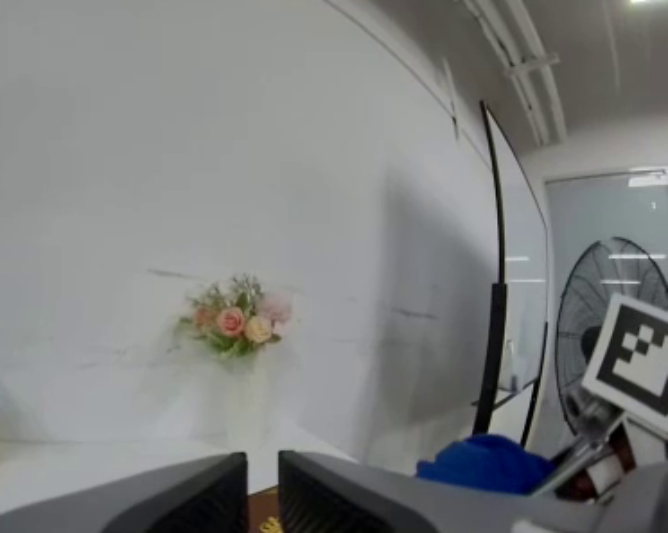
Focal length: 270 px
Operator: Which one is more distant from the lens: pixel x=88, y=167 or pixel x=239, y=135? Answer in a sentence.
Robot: Pixel x=239, y=135 is further.
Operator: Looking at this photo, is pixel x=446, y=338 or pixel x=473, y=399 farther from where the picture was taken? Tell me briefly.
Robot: Pixel x=473, y=399, I'd say.
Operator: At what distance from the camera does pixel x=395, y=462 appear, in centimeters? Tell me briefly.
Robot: Close to 84.4 centimetres.
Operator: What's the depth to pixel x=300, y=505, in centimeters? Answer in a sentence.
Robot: Its depth is about 7.6 centimetres.
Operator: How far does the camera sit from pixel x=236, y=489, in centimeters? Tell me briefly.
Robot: Looks like 7.5 centimetres.
